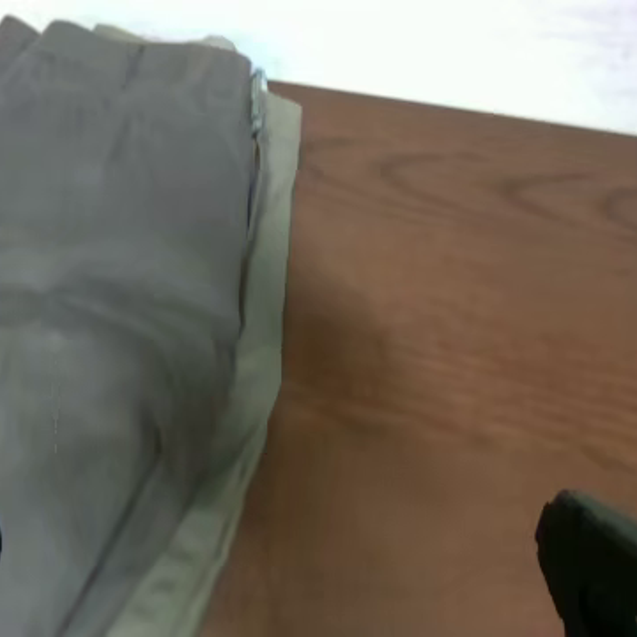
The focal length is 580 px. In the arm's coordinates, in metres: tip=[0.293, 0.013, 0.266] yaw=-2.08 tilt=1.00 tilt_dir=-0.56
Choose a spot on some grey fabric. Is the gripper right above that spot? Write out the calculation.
Grey fabric: pixel (9, 374)
Where the gripper would land: (230, 623)
Error right in the picture ≈ -0.128 m
Error up in the picture ≈ 0.116 m
Picture right, in the arm's axes = (cos(yaw), sin(yaw)) = (cos(-2.08), sin(-2.08)) = (-0.487, -0.873)
Picture up, in the arm's axes = (-sin(yaw), cos(yaw)) = (0.873, -0.487)
Move = error right × picture right + error up × picture up = -0.128 × (-0.487, -0.873) + 0.116 × (0.873, -0.487) = (0.164, 0.055) m
New position = tip + move = (0.293, 0.013) + (0.164, 0.055) = (0.457, 0.068) m
Distance to move = √(0.164² + 0.055²) = 0.173 m
Lined up (within 0.02 m)? 0.173 ≥ 0.02, so no
